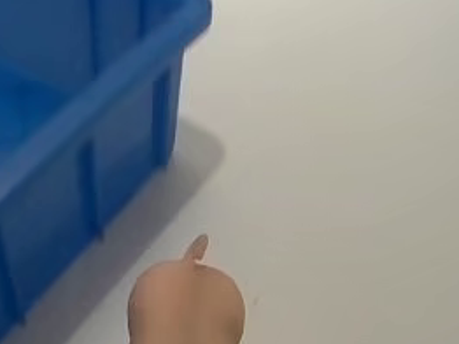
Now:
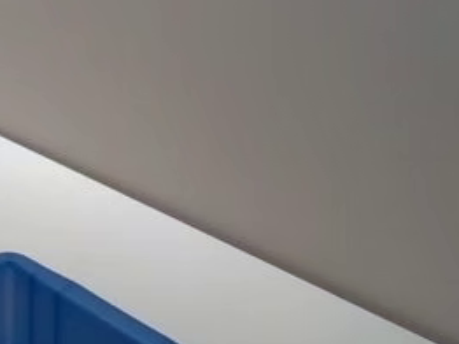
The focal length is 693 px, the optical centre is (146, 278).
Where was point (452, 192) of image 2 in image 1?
out of view
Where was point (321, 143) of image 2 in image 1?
out of view
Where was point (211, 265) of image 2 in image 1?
out of view
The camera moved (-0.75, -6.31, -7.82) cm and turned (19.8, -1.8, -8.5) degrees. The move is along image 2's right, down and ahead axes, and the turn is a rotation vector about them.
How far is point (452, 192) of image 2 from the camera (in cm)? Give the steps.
Match in image 1: out of view, so can't triangulate
Depth by eye ≈ 47.8 cm
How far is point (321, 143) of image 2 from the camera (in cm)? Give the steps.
Match in image 1: out of view, so can't triangulate
Depth by eye ≈ 52.9 cm
